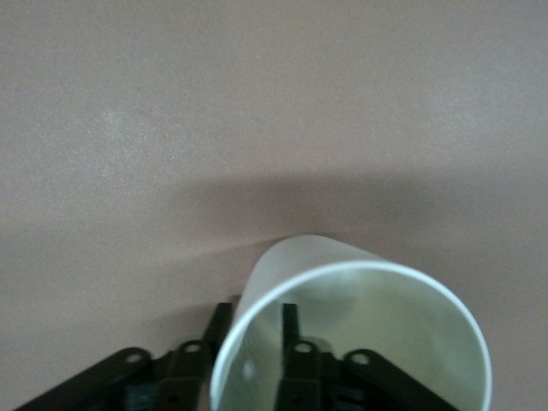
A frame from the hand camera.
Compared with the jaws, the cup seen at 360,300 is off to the right.
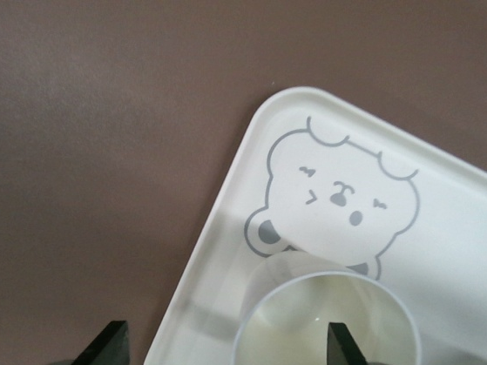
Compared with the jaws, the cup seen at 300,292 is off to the right.
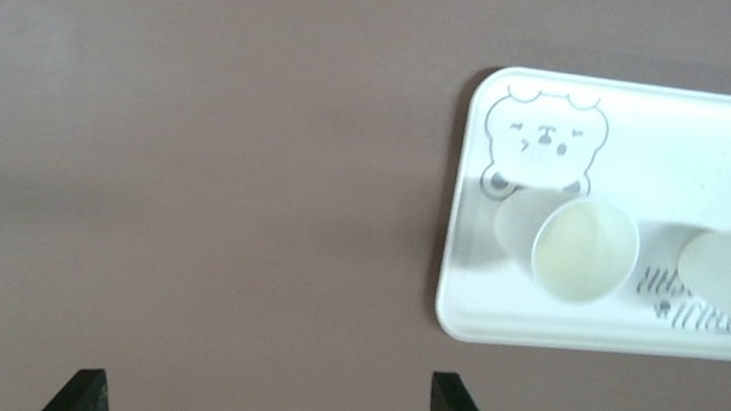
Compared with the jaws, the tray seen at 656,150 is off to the right.
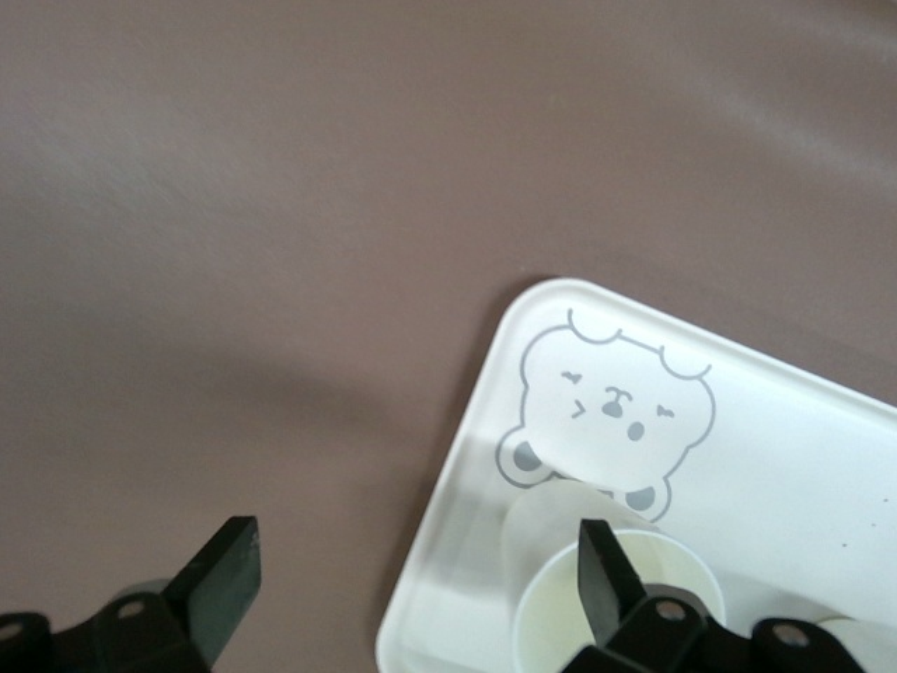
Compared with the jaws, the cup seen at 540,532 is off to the right.
